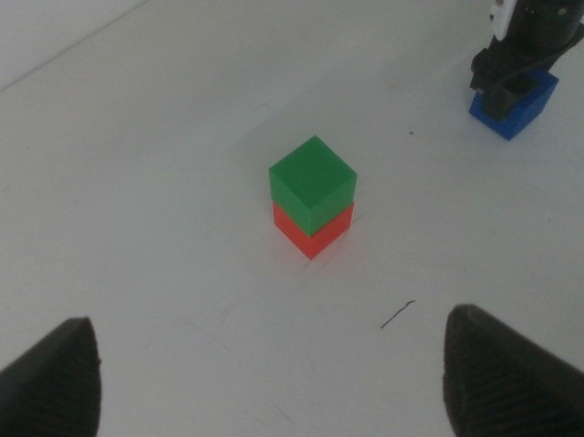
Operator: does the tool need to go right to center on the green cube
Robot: yes
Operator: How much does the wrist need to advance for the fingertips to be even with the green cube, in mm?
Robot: 305 mm
